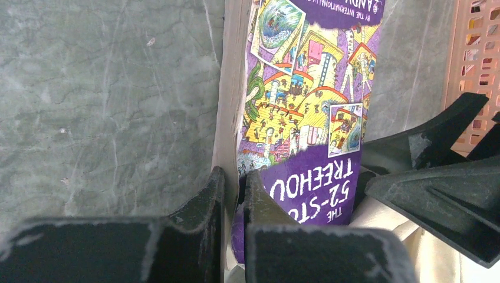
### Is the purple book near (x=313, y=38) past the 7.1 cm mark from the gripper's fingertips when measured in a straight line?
Yes

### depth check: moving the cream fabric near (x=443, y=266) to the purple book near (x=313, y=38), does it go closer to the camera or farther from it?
Closer

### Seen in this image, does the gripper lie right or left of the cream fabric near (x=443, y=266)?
Left

